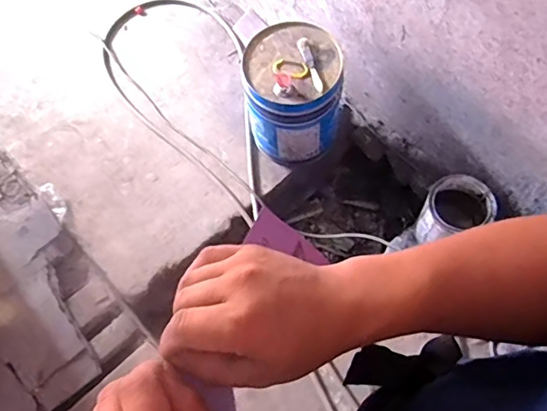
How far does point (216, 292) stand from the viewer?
0.981 feet

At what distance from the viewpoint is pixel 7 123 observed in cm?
173.8

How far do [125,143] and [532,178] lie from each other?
3.941 ft

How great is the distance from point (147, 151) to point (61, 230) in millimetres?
356

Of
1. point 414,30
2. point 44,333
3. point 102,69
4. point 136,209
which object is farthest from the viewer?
point 102,69

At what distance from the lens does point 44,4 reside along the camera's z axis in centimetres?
196.6

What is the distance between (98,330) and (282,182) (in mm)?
700

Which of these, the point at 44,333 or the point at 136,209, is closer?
the point at 44,333

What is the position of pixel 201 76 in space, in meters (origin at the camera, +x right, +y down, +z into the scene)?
(-0.249, -0.444, 1.760)

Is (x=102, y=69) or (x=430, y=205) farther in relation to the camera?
(x=102, y=69)

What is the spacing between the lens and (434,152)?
1543 mm

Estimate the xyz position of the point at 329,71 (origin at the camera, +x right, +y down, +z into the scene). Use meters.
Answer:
(0.145, -0.344, 1.318)

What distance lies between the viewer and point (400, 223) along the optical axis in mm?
1745

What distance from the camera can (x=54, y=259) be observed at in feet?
4.942

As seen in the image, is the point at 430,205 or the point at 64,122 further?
the point at 64,122

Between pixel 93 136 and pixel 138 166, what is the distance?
0.203 metres

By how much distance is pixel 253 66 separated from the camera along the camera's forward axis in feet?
4.409

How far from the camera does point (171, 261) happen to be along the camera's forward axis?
4.920 feet

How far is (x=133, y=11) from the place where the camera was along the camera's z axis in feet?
6.177

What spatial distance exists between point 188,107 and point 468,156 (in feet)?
2.950

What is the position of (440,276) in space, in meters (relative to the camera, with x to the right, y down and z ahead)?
(0.108, 0.046, 0.330)

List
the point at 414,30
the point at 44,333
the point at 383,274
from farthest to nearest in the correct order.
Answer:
the point at 44,333 → the point at 414,30 → the point at 383,274

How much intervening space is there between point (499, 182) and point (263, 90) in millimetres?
687
